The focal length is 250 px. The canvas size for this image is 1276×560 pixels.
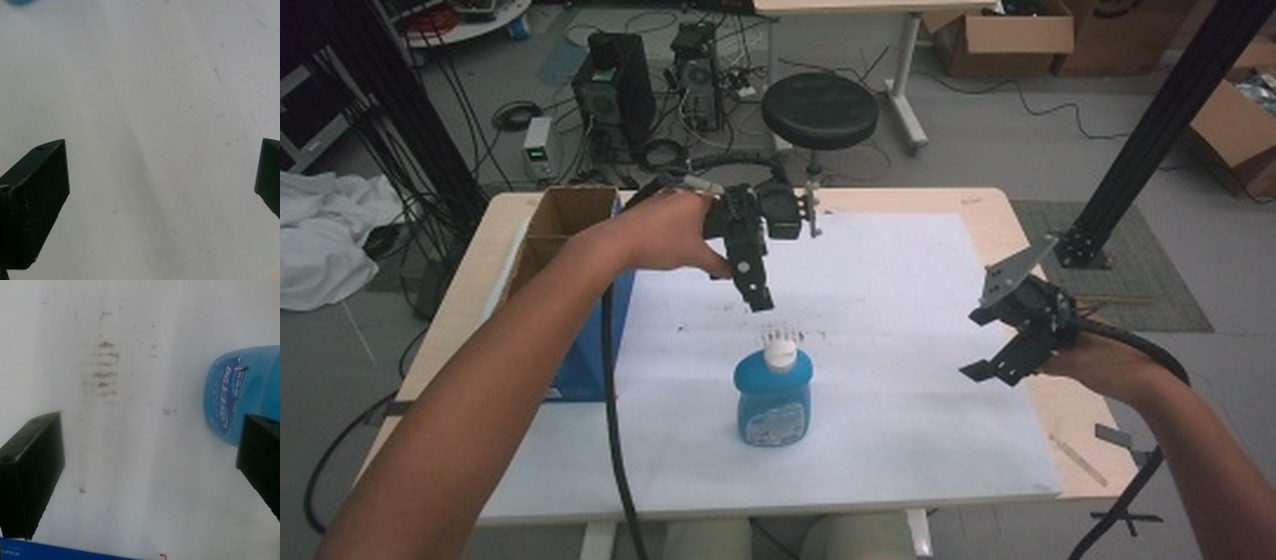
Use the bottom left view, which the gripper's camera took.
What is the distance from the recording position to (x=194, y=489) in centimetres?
31.0

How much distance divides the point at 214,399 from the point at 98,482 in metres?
0.170

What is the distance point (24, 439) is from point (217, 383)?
19.5 centimetres

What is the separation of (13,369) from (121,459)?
0.555 ft

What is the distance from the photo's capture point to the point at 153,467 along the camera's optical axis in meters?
0.307

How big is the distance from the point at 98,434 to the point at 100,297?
0.156m

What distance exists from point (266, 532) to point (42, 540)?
0.285 metres

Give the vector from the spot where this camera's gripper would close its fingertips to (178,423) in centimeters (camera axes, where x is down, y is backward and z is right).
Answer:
(-0.4, -18.4, 4.0)

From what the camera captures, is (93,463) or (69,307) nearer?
(69,307)

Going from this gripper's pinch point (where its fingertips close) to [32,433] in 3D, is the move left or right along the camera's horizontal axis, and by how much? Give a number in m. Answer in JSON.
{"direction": "left", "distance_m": 0.041}

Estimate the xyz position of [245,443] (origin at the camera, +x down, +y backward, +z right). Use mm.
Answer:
(9, -101, 41)

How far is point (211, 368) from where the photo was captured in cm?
27.4

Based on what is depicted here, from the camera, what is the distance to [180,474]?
30.7 cm

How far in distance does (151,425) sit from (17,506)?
23.3cm

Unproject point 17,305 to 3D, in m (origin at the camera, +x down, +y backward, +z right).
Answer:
(-0.132, -0.282, -0.142)

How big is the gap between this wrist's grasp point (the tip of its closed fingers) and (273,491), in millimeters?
52

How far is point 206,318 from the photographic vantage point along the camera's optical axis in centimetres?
27.8

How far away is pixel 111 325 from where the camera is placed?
0.927ft

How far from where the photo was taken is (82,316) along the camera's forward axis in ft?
0.926

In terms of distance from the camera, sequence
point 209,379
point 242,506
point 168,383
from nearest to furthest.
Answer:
point 209,379 < point 168,383 < point 242,506

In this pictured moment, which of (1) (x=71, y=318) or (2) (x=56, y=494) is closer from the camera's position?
(1) (x=71, y=318)

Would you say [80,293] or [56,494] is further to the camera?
[56,494]

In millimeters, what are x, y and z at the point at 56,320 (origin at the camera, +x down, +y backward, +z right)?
(-114, -284, -96)

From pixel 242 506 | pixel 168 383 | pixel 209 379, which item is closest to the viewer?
pixel 209 379

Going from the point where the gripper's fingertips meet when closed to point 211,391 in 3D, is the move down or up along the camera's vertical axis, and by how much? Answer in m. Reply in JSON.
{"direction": "up", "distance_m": 0.036}

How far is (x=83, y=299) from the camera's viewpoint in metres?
0.279

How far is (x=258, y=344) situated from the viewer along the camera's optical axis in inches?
11.05
